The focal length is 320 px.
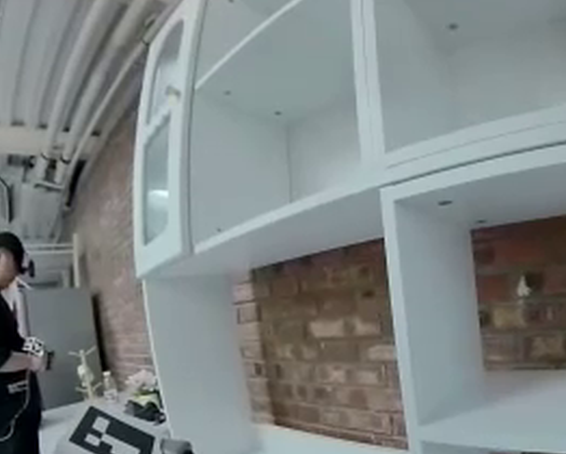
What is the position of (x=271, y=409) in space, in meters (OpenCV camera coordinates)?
(-0.071, 0.540, 0.947)

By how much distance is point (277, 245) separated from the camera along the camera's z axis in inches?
24.23

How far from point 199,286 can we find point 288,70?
1.839 ft

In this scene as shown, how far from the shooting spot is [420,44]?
0.440 metres

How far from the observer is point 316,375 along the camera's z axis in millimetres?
798

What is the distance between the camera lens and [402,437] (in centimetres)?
58.4

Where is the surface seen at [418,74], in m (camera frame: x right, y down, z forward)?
(0.158, -0.210, 0.414)

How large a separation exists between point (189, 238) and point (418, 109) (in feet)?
1.419

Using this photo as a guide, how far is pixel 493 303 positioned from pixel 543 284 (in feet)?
0.318

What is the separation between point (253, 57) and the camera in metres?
0.606

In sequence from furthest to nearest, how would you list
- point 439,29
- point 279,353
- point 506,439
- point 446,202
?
point 279,353 → point 439,29 → point 446,202 → point 506,439

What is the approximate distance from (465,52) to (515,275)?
0.404 metres

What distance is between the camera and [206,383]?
2.789ft

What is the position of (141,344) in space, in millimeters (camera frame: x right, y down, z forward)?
(-804, 584, 1834)

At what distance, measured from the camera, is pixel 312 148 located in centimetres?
76.4

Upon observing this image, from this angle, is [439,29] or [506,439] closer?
[506,439]

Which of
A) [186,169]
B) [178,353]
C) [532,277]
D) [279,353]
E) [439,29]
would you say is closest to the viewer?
[532,277]

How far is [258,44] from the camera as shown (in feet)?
1.887

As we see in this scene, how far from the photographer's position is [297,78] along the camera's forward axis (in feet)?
2.178

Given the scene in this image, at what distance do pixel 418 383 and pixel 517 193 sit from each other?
21.9cm

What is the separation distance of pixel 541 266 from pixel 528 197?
0.233m

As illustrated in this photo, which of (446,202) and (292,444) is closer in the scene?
(446,202)

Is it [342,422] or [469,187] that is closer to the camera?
[469,187]
